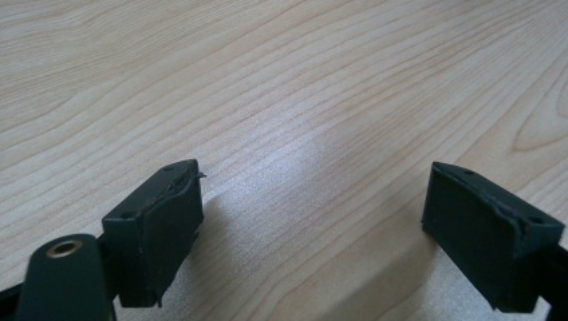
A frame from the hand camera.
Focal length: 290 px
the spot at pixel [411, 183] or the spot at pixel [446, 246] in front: the spot at pixel [446, 246]
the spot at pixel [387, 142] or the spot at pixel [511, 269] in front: the spot at pixel [511, 269]
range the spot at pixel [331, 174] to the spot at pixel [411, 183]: 31 millimetres
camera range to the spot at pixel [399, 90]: 133 millimetres
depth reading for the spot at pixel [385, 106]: 128 millimetres
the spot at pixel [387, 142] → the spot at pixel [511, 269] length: 67 millimetres
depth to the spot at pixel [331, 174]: 113 millimetres
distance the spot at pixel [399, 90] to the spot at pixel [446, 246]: 77 millimetres
